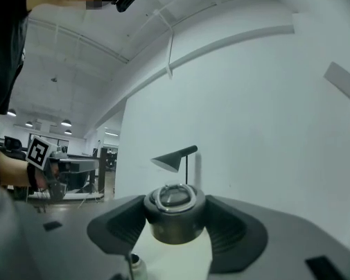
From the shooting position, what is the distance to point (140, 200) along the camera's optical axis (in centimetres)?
9.1

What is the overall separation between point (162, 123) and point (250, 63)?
83.6cm

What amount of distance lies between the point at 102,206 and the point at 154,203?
4.7 cm

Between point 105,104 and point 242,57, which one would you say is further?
point 105,104

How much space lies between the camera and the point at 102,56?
2.02 metres

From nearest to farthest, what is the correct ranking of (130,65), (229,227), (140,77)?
(229,227), (140,77), (130,65)

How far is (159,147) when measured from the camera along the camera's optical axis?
915mm

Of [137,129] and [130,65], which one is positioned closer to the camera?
[137,129]

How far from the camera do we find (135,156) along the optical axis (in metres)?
1.15

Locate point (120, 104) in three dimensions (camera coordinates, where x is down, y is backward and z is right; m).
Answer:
(-0.718, -1.931, -1.104)

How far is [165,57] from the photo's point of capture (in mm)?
1076

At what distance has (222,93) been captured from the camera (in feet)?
2.09

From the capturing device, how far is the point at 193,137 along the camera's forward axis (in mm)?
722

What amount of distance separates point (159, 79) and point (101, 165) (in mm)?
2281

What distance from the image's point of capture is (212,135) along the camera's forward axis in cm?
63.3

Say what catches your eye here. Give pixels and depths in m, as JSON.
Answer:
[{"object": "wall", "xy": [261, 107], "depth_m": 0.470}]

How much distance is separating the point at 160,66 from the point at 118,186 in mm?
1703

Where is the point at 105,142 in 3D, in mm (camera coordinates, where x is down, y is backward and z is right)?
(94, -4510, -3348)
